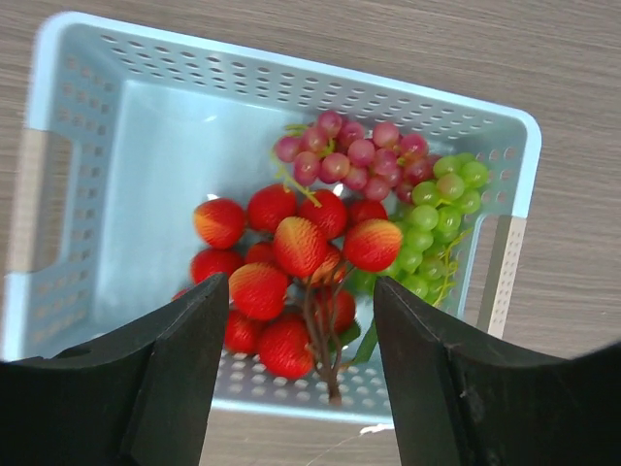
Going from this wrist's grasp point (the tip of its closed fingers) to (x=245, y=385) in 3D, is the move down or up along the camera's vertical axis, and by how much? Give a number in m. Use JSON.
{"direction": "down", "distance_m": 0.079}

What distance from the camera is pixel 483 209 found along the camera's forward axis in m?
0.267

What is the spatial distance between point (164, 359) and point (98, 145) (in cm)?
22.7

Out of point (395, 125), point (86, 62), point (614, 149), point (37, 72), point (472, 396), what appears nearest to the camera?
point (472, 396)

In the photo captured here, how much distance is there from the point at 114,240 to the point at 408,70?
0.882 feet

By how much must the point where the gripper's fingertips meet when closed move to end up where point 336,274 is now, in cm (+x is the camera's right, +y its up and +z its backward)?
(2.4, -0.8, -12.0)

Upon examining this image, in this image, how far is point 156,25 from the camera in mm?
282

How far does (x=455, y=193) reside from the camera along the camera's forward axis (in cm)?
25.6

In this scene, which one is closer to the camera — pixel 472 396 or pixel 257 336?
pixel 472 396

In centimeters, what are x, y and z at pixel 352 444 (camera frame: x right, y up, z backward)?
(4.1, -18.1, -33.1)

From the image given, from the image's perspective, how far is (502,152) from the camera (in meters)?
0.256

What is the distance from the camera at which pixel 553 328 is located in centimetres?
34.3

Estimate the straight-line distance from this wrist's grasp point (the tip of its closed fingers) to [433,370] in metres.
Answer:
0.074

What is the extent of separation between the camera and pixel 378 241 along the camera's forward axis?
0.247 m

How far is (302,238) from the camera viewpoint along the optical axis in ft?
0.768

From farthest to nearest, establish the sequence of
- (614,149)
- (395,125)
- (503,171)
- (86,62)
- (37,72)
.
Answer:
1. (614,149)
2. (395,125)
3. (503,171)
4. (86,62)
5. (37,72)

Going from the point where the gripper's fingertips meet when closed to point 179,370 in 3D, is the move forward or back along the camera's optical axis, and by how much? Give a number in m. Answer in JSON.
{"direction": "back", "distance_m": 0.056}

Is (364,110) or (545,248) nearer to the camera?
(364,110)

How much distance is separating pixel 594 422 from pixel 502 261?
222mm

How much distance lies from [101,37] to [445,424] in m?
0.249

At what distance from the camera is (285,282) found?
24.3cm

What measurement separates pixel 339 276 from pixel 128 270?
0.162m

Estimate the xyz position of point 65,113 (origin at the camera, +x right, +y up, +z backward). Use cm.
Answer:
(-13.8, 7.1, -21.7)

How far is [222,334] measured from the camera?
0.141 m

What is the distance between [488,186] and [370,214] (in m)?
0.085

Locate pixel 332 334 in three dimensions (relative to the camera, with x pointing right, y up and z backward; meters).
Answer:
(0.018, -0.065, -0.254)

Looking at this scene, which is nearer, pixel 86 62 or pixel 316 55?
pixel 86 62
